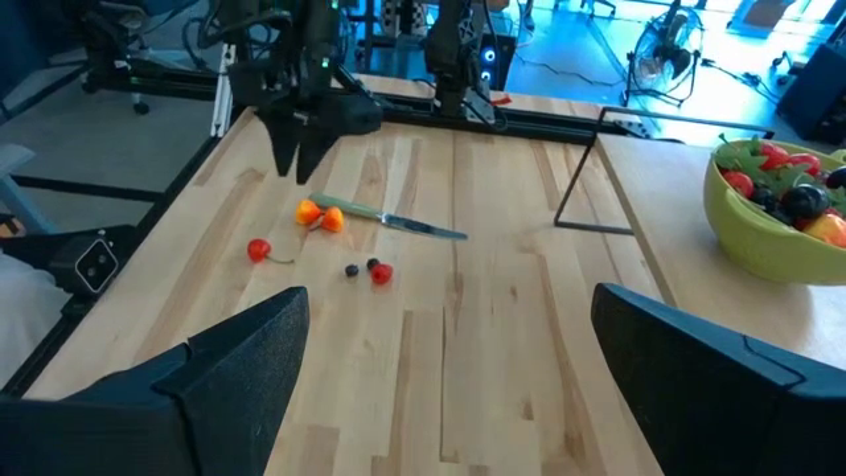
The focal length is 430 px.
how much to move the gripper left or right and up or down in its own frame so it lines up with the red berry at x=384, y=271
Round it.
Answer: left by 5 cm, then down by 15 cm
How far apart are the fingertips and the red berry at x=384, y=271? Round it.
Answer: about 39 cm
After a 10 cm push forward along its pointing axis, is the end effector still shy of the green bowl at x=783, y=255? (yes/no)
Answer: yes
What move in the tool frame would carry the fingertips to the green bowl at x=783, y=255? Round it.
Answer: right by 24 cm, then down by 6 cm, then forward by 18 cm
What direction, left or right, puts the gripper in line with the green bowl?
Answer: right
